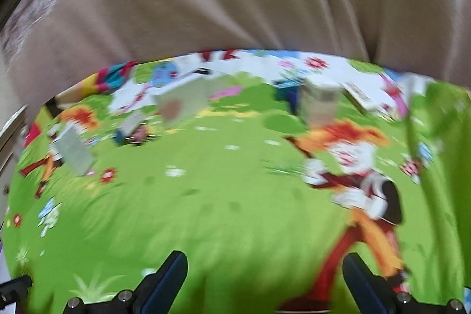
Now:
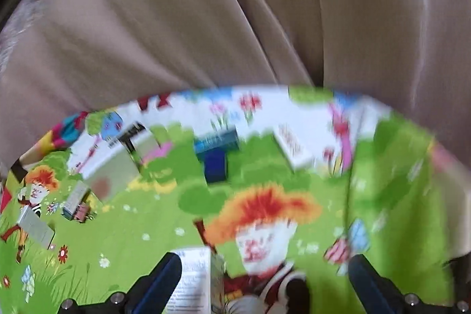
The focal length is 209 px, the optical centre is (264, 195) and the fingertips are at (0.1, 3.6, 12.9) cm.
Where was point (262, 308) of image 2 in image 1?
[366, 199]
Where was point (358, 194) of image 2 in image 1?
[419, 128]
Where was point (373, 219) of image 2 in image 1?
[433, 146]
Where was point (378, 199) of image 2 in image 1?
[434, 133]
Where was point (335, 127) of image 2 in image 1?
[389, 90]
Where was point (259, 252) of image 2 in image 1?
[352, 160]
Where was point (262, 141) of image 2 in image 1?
[332, 90]
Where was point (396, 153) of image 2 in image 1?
[444, 101]
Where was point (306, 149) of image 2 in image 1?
[370, 100]
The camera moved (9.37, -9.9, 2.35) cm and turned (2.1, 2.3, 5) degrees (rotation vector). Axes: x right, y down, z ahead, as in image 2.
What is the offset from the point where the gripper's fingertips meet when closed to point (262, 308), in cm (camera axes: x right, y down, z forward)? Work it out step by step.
In image 1: (366, 199)
Lens distortion: too large to triangulate
Depth by eye: about 17.0 cm
Right of the camera: about -0.2 cm
Down from the camera: about 10.2 cm
From the fingertips = (right, down, depth) - fingertips = (-0.2, 10.2, 17.0) - (0.1, 3.6, 12.9) = (-0.3, 6.6, 4.1) cm
Between the fingers? no
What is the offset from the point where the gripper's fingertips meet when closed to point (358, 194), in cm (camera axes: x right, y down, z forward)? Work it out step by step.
In image 1: (419, 128)
Lens distortion: too large to triangulate
Depth by eye: about 20.2 cm
Right of the camera: about 9.7 cm
Down from the camera: about -0.2 cm
From the fingertips = (right, down, depth) - fingertips = (9.7, -0.2, 20.2) - (0.1, 3.6, 12.9) = (9.6, -3.8, 7.3) cm
Between the fingers? no
